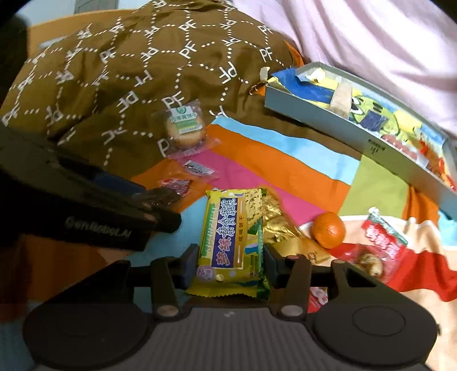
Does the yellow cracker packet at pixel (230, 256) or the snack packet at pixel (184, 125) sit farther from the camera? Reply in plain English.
Of the yellow cracker packet at pixel (230, 256) and the snack packet at pixel (184, 125), the more distant from the viewpoint is the snack packet.

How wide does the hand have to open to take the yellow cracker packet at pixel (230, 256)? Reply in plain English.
The yellow cracker packet at pixel (230, 256) has a width of 4.2cm.

